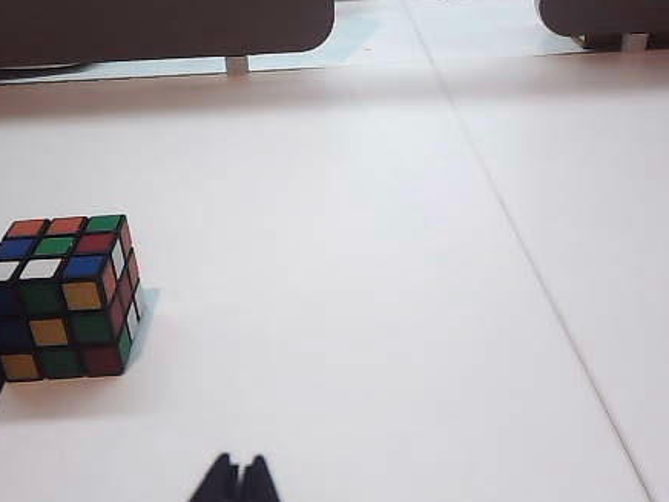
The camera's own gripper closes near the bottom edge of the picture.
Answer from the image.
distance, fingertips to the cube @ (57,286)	23.6 cm
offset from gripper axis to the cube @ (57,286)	10.6 cm to the left, then 10.6 cm down
